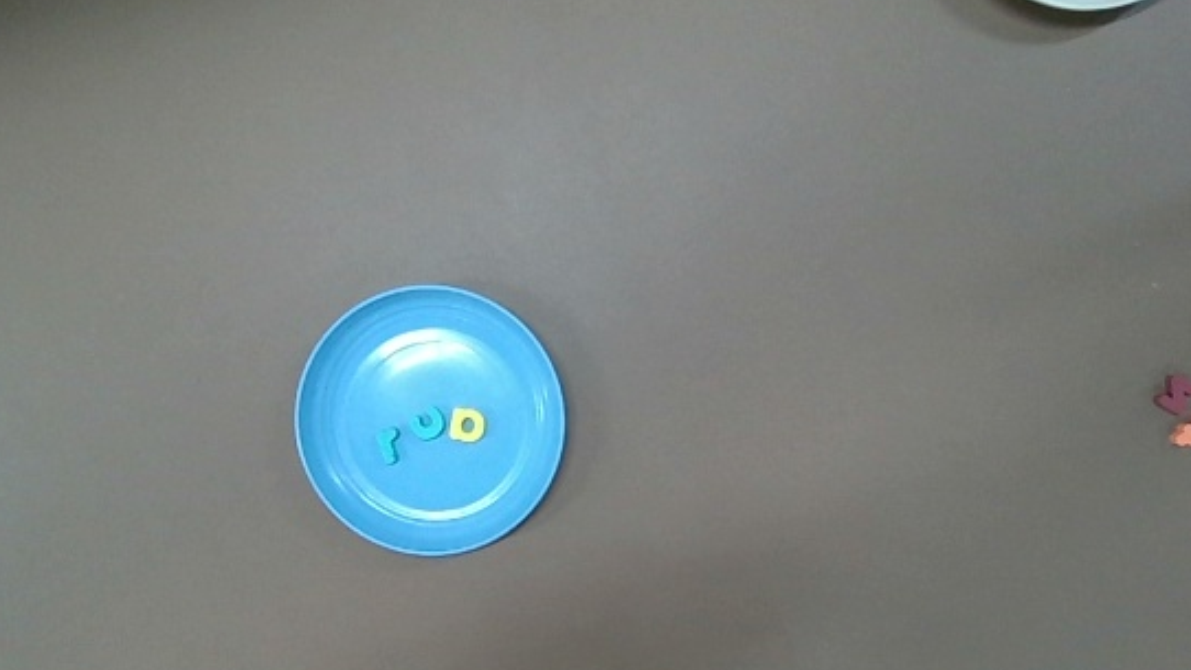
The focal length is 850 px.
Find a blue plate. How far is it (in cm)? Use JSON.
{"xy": [429, 405], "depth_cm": 63.6}
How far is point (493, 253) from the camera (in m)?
0.632
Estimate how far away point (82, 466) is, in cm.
65.9
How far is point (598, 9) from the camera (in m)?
0.611
